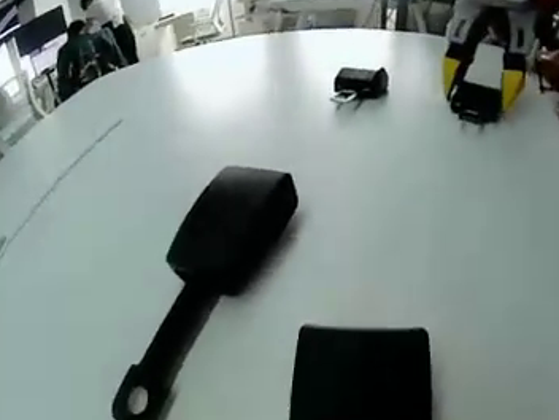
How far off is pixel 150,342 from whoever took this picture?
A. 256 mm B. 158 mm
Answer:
B.
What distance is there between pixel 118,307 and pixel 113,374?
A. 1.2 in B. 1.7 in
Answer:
B.
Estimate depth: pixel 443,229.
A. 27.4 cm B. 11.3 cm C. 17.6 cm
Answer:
C.
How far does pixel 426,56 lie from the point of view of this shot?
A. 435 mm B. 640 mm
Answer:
A.
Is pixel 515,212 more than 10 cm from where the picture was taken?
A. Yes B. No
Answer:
A.
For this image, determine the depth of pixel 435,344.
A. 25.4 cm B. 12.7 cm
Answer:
B.
